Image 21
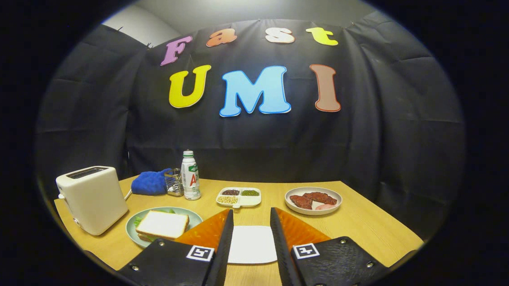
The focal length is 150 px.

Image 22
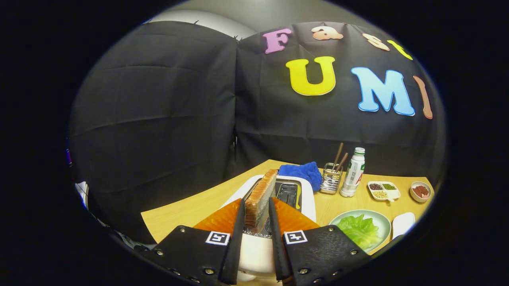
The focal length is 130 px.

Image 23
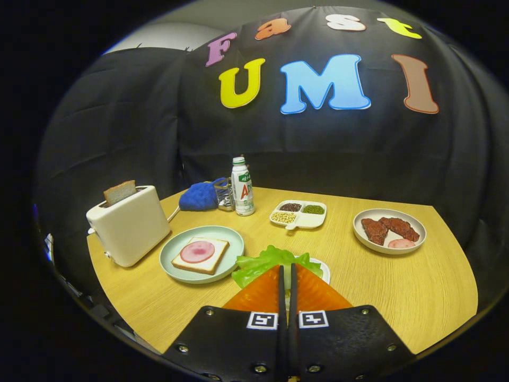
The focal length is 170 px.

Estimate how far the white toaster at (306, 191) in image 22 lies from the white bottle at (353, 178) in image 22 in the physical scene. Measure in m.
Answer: About 0.30 meters.
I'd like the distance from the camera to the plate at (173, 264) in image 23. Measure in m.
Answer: Roughly 0.33 meters from the viewpoint.
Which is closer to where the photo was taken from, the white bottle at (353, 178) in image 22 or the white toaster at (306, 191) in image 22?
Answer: The white toaster is closer to the camera.
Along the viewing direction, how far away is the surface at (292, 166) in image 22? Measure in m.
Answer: The surface at (292, 166) in image 22 sits about 0.56 meters away.
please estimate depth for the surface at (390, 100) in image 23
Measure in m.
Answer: Estimated at 0.36 meters.
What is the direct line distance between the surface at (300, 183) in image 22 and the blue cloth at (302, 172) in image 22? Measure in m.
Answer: About 0.31 meters, straight-line.
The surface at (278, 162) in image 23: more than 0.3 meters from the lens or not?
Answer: yes
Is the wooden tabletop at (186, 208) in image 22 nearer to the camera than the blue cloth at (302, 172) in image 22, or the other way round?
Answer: The wooden tabletop is closer.
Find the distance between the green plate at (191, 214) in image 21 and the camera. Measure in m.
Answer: Looks like 0.34 meters.
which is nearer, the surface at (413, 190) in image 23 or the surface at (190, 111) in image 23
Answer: Should be the surface at (413, 190) in image 23.
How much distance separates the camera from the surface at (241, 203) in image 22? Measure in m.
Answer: I'd say 0.12 meters.
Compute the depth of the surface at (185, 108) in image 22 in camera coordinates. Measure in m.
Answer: The camera is 0.67 meters from the surface at (185, 108) in image 22.
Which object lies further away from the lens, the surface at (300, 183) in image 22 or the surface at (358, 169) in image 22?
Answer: It would be the surface at (358, 169) in image 22.
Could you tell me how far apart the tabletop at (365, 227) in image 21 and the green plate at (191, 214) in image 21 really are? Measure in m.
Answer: Straight line: 0.48 meters.
